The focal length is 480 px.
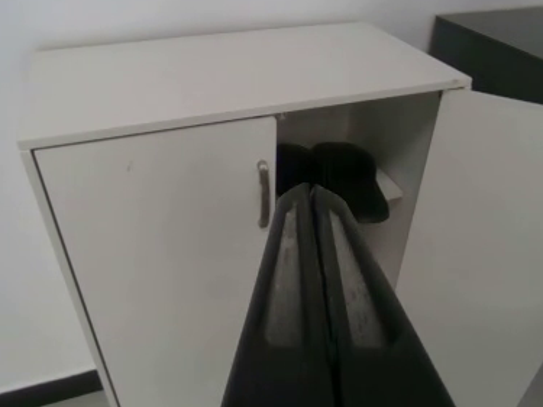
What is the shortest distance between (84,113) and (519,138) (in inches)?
18.53

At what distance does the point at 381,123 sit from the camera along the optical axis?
0.745 m

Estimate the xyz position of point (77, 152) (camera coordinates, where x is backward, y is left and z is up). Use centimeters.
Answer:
(-43.0, 17.4, 4.5)

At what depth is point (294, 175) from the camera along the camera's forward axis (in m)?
0.706

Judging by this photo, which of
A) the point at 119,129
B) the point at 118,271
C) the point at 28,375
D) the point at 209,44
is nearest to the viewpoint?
the point at 119,129

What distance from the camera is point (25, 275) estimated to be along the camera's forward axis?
2.654 ft

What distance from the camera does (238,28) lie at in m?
0.701

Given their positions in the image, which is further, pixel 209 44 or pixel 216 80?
pixel 209 44

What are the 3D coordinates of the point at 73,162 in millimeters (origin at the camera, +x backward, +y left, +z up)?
(-432, 179, 36)

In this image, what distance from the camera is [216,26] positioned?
2.267 ft

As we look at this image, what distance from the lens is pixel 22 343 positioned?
888 mm

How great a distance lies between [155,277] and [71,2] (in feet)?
1.216

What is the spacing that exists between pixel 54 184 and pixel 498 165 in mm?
496

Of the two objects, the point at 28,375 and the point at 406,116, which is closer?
the point at 406,116

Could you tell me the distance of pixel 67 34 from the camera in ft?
2.082

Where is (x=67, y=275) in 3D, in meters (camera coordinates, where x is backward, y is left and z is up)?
(-0.499, 0.214, -0.076)

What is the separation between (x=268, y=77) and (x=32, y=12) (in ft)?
1.070

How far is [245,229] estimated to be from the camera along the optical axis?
1.806 ft

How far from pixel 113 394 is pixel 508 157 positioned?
0.587 m

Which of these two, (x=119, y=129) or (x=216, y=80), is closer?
(x=119, y=129)

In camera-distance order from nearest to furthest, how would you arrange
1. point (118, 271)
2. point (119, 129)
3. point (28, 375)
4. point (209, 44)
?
point (119, 129)
point (118, 271)
point (209, 44)
point (28, 375)

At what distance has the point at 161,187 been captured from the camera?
481 millimetres

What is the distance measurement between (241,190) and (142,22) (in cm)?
30.7
